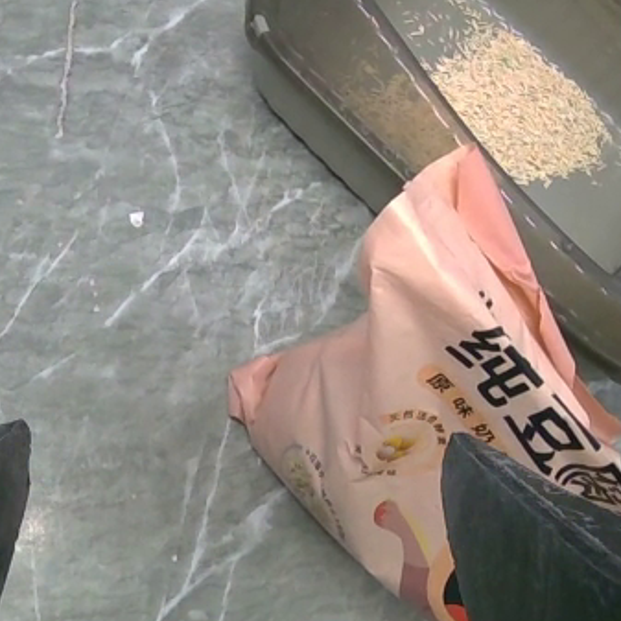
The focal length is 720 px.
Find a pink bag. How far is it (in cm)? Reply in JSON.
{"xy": [456, 349], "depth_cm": 24.6}
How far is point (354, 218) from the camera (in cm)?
45.8
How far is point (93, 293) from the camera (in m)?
0.391
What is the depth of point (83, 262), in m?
0.395
